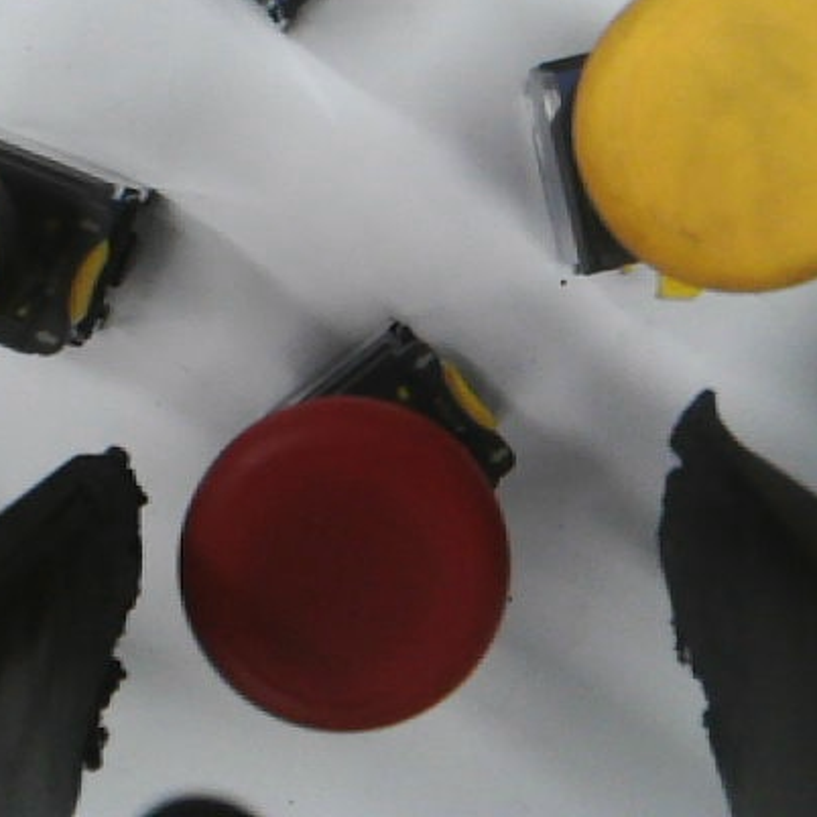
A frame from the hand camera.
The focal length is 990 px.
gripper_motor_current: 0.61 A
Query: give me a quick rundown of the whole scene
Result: Several push buttons with round caps and black housings are spread over a white surface, with a red one near the middle and a yellow one at the upper right. Dark, rough-edged gripper fingers come in from the left and right. Another black housing is partly cut off at the left edge.
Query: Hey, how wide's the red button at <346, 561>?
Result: 3.8 centimeters or so.
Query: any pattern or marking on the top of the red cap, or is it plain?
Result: plain red, no markings
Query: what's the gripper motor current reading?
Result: The gripper motor current is 0.61 A.
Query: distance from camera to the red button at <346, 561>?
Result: I'd say 11.3 centimeters.
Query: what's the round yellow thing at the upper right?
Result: a yellow push button cap
